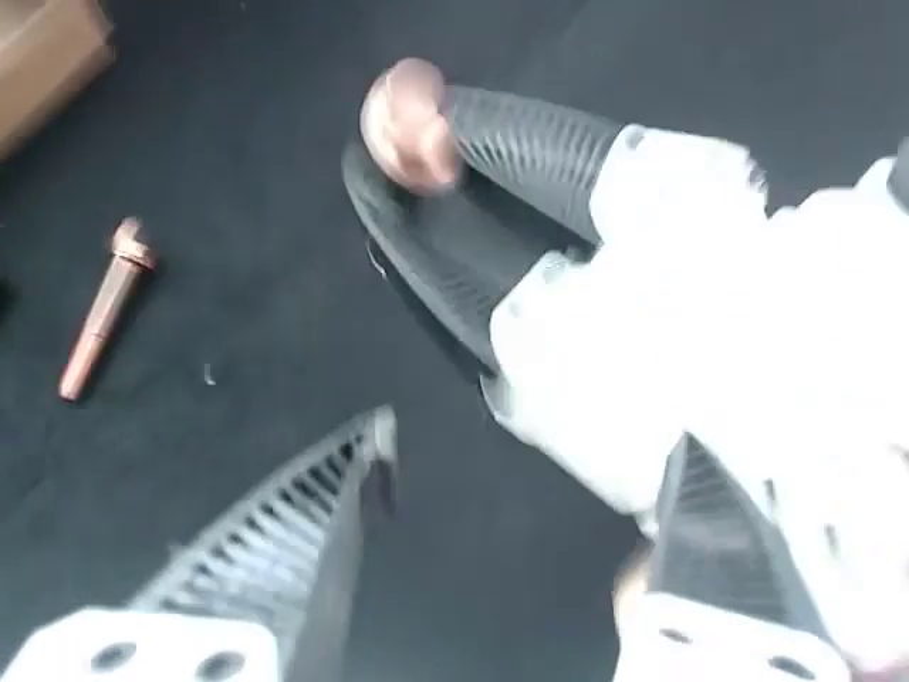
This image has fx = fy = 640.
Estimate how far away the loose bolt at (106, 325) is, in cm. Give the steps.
Actual size ≈ 7.8 cm
Edges: (79, 399), (140, 233)
Size in pixels = sqrt((140 - 79)^2 + (399 - 233)^2) = 177 px
Depth = focal length * actual size / size in pixels = 640 * 7.8 / 177 = 28.2 cm
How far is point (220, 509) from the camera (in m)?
0.271
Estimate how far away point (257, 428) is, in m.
0.282
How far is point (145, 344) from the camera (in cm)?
28.5
